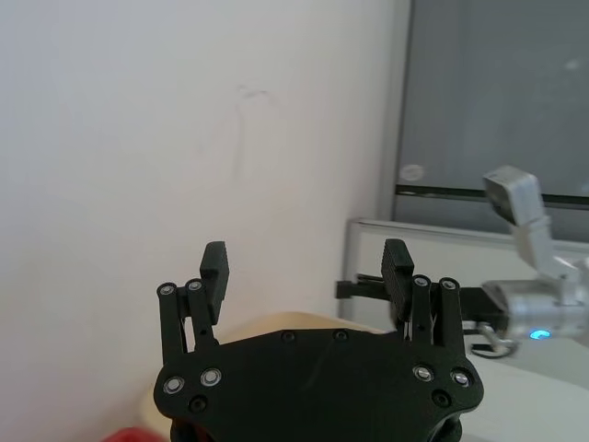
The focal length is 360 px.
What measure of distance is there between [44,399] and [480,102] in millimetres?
1267

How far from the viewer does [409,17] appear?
1225mm

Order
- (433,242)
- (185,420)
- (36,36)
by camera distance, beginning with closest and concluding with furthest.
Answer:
(185,420)
(36,36)
(433,242)

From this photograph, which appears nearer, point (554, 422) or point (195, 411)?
point (195, 411)

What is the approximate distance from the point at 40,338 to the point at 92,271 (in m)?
0.071

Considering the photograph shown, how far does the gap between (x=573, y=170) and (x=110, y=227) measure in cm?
119.9

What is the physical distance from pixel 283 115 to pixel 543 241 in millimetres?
467

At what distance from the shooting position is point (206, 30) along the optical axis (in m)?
0.460

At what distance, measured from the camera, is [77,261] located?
0.339 metres

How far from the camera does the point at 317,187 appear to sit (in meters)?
0.805

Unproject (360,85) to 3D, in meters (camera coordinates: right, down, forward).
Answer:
(0.176, -0.362, 0.952)

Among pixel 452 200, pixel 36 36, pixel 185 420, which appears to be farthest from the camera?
pixel 452 200

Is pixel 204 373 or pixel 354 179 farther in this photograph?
pixel 354 179

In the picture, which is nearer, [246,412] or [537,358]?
[246,412]

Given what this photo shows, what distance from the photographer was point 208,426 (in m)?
0.095

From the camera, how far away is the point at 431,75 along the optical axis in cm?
119.8

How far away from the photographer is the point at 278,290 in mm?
705

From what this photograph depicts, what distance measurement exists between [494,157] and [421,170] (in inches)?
8.78

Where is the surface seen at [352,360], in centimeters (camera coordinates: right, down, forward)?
(1.8, 4.3, 11.2)

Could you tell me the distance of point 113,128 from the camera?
0.362m

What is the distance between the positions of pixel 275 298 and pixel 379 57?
0.792 m

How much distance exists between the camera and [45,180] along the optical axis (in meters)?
0.308

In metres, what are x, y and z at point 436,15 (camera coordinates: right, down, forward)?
(0.471, -0.683, 1.182)
